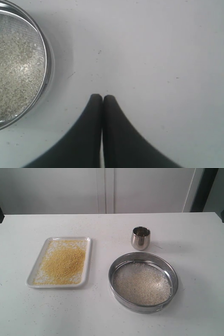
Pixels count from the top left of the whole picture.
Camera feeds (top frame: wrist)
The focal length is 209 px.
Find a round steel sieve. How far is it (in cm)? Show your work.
Location: (49, 61)
Endpoints: (10, 2), (10, 124)
Size in pixels = 124 - 2 = 122 px
Physical size ≈ 19.9 cm
Depth = focal length * physical size / size in pixels = 209 * 19.9 / 122 = 34.1 cm
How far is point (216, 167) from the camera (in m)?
0.35
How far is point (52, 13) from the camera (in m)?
0.40
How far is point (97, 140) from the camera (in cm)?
7.9
